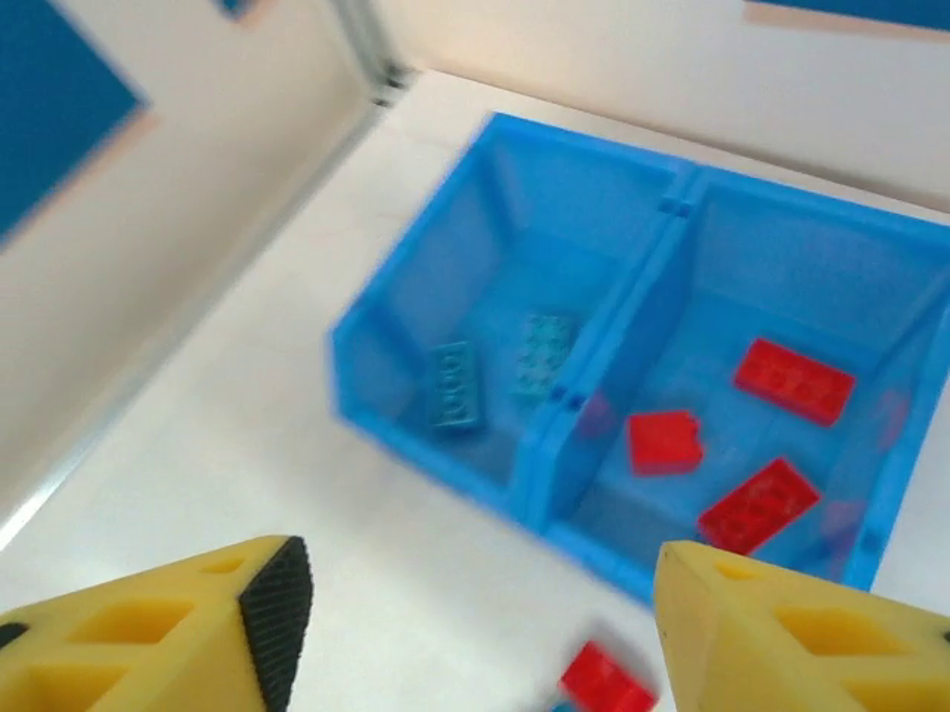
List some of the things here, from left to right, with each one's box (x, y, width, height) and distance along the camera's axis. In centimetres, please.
- blue plastic bin: [332, 116, 363, 403]; 48.1 cm
- teal toy brick: [430, 341, 52, 89]; 42.5 cm
- teal toy brick: [512, 313, 65, 87]; 42.4 cm
- blue plastic bin: [528, 169, 422, 432]; 34.9 cm
- red toy brick: [628, 411, 76, 64]; 36.0 cm
- red toy brick: [699, 458, 120, 97]; 34.1 cm
- red toy brick: [735, 338, 120, 88]; 36.4 cm

